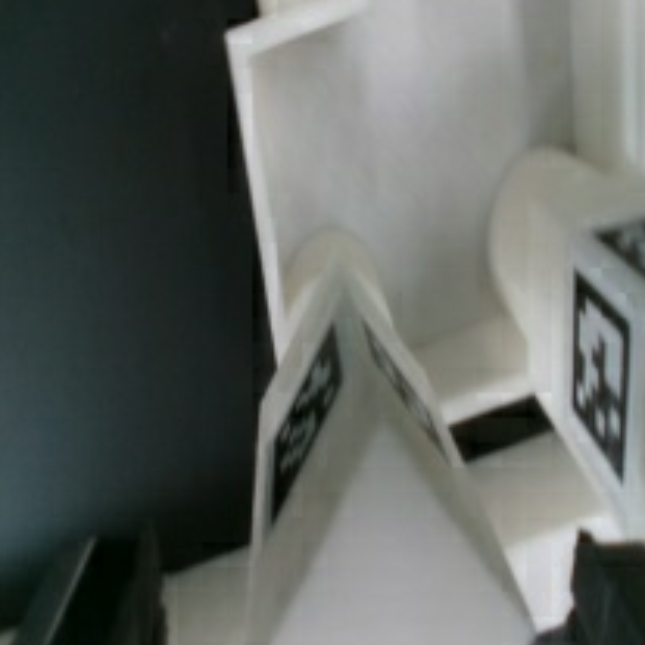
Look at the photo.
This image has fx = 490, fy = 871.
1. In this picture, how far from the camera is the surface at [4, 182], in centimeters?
~14.6 centimeters
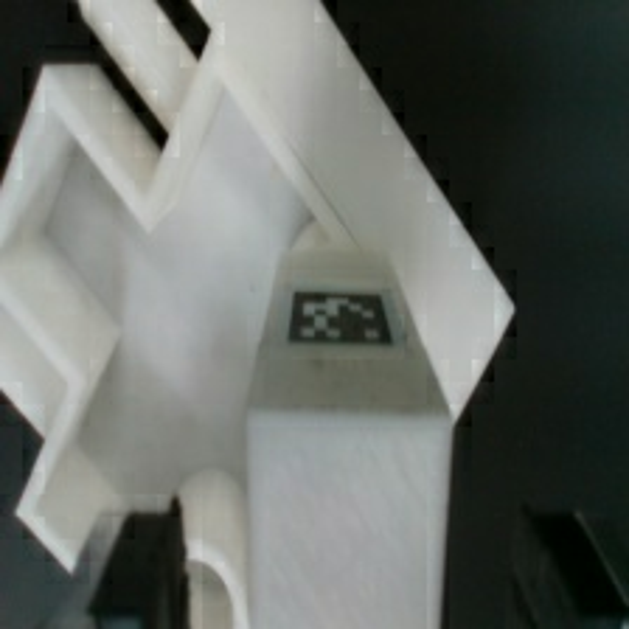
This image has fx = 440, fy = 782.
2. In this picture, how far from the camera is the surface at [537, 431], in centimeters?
~16.7 centimeters
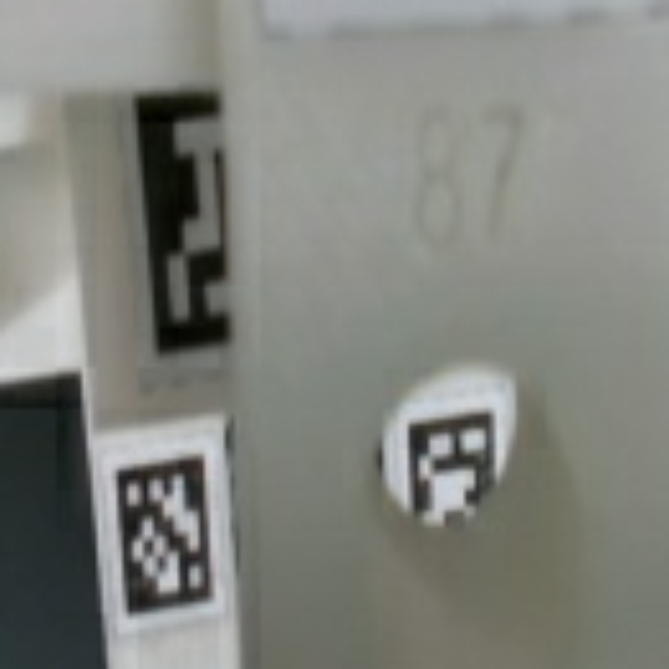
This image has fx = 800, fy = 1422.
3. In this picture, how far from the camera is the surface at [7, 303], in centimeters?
~11.6 centimeters
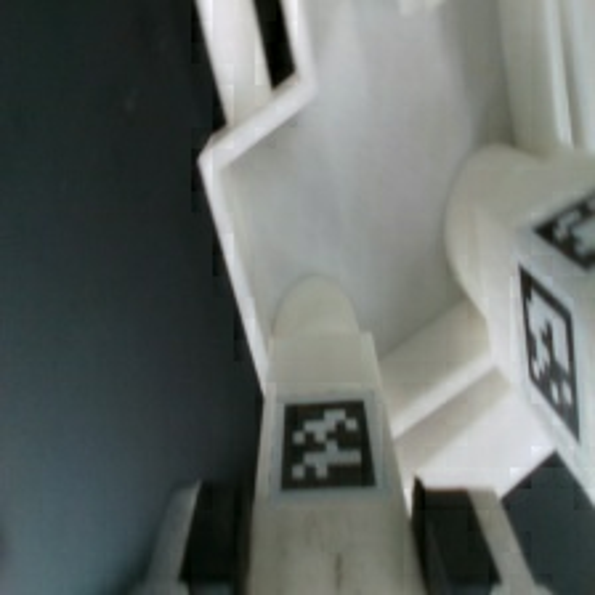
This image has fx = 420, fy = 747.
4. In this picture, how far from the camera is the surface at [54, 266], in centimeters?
~14.5 centimeters
